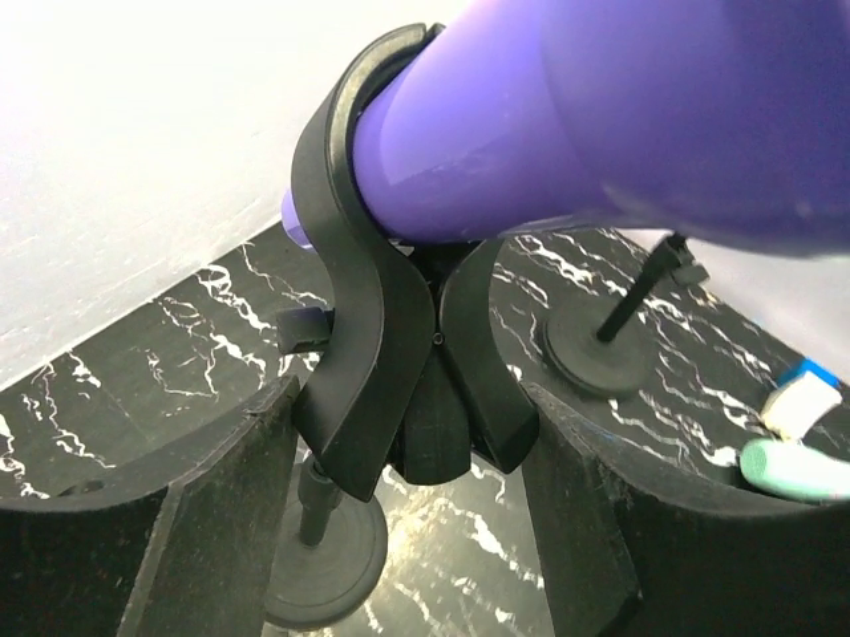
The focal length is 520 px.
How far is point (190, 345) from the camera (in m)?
0.44
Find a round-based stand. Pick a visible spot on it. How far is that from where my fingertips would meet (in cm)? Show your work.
Where the fingertips would meet: pixel (408, 386), depth ≈ 14.9 cm
Round-based stand: pixel (608, 370), depth ≈ 47.7 cm
Ahead = object depth − fingertip depth = 47.7 − 14.9 = 32.8 cm
Right of the fingertips ≈ 18.0 cm
Down from the fingertips ≈ 2.6 cm
Total distance = √(ahead² + right² + down²) = √(32.8² + 18.0² + 2.6²) = 37.5 cm
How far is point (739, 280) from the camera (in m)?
0.57
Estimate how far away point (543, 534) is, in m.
0.12
